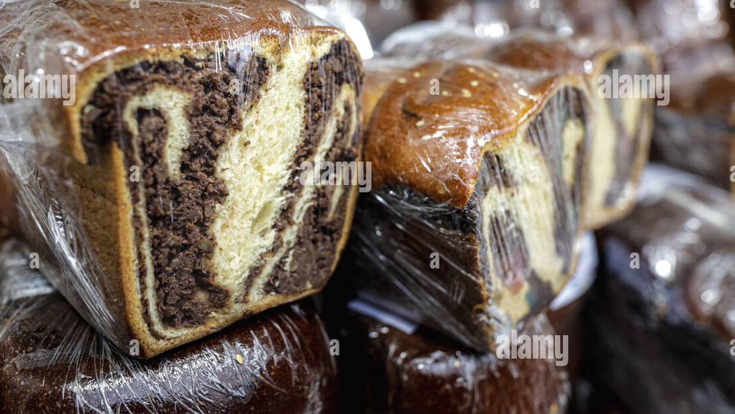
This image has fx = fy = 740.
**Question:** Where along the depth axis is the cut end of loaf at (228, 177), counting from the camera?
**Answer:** 251 mm

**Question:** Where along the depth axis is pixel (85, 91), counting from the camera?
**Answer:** 213 mm

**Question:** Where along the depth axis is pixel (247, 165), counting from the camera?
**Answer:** 254 mm

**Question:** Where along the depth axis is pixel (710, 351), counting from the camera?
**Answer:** 364 mm

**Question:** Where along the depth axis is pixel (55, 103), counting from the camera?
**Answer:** 217 mm

